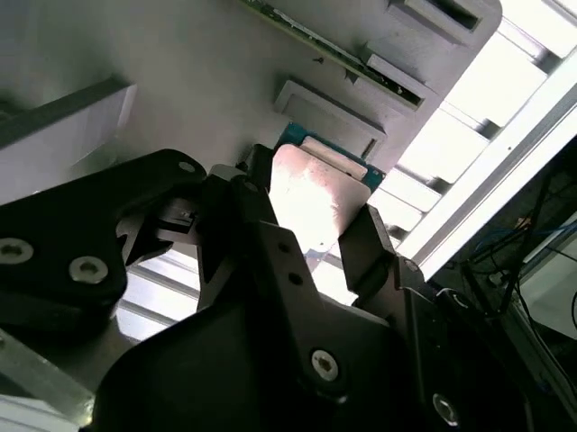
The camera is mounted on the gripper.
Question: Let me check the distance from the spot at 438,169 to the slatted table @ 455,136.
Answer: 2.1 cm.

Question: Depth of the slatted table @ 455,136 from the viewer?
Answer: 19.5 cm.

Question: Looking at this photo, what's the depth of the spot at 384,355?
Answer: 8.2 cm.

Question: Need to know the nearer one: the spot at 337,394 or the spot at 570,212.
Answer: The spot at 337,394.

